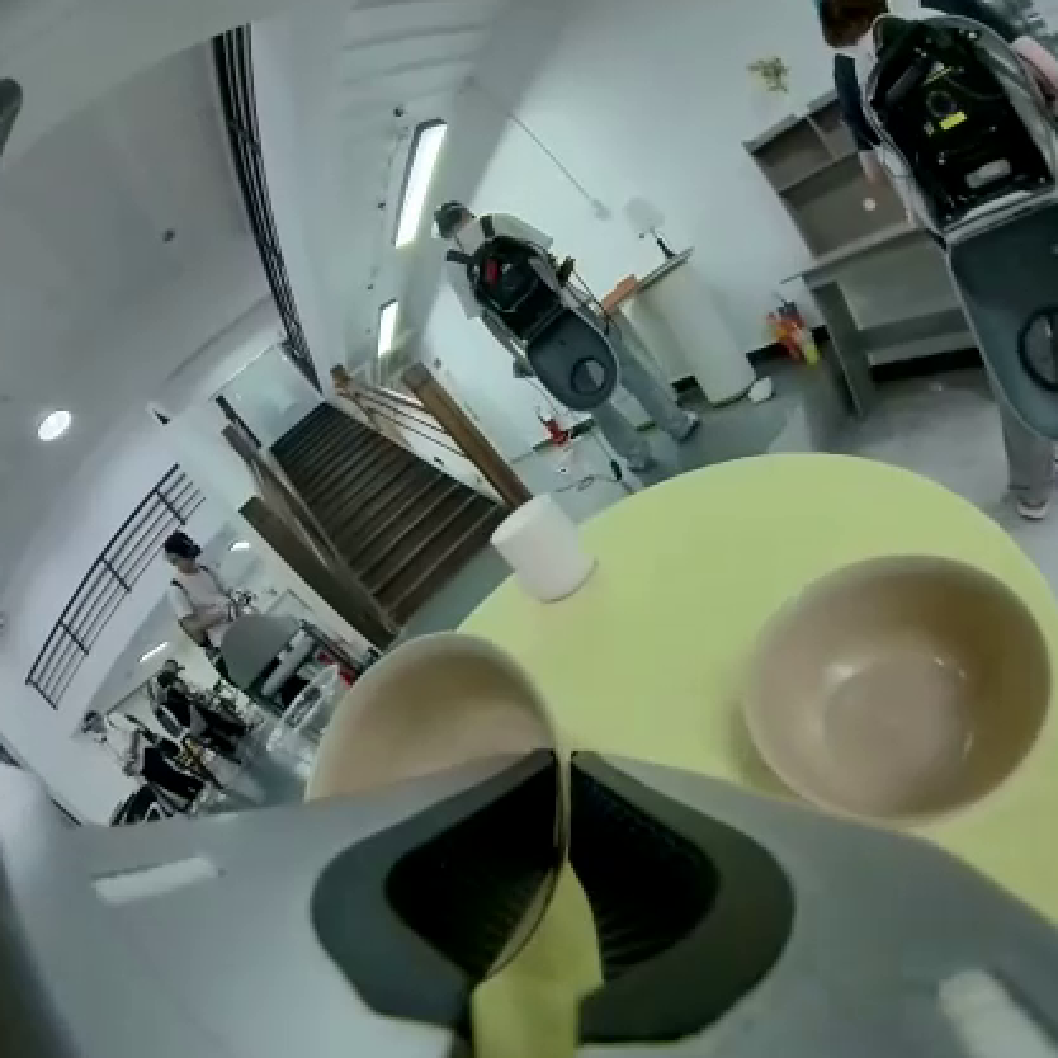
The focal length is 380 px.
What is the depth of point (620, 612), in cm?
33.6
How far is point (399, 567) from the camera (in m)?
2.839
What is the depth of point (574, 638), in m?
0.349
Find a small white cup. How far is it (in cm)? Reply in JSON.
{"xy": [541, 546], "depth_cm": 39.3}
